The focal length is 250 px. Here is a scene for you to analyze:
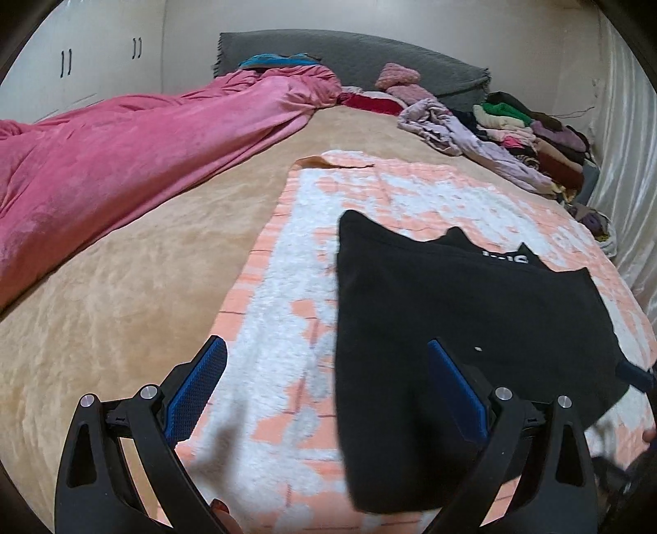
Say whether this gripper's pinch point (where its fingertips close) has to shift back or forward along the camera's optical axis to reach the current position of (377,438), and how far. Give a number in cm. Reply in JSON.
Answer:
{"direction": "back", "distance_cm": 2.1}

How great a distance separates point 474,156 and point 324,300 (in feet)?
2.738

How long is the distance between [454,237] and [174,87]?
2.715m

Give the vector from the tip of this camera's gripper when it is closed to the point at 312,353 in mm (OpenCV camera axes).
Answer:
(-10, 23, 39)

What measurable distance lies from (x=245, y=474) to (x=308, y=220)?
260mm

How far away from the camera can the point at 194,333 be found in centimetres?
17.1

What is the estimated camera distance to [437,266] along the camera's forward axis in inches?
7.85

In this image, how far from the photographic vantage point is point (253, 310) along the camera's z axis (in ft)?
0.630

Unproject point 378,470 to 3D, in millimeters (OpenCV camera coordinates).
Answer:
(26, 102, 97)

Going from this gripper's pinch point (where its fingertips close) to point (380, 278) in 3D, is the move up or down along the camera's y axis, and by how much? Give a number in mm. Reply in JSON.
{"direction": "up", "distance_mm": 29}

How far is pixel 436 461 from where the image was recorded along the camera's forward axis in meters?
0.100

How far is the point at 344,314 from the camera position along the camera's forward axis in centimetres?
17.6

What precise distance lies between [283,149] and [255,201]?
27.0 centimetres

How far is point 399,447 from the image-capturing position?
106 millimetres

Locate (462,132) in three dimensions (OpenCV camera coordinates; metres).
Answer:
(0.520, -0.532, 0.760)

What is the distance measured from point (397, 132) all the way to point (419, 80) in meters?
1.112

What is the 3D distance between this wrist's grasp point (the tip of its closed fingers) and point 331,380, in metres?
0.046

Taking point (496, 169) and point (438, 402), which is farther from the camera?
point (496, 169)

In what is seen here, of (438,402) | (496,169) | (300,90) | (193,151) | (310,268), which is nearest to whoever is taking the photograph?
(438,402)

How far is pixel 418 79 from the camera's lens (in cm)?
123.8

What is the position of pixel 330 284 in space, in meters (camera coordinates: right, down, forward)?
(0.003, 0.011, 0.222)

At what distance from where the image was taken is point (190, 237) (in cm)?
25.6

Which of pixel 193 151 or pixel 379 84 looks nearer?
pixel 193 151

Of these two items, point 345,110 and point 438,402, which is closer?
point 438,402

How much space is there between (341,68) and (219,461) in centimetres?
202.9

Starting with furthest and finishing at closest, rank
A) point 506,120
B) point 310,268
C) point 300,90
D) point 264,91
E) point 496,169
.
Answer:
1. point 506,120
2. point 300,90
3. point 496,169
4. point 264,91
5. point 310,268

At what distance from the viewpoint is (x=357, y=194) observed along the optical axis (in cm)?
36.0
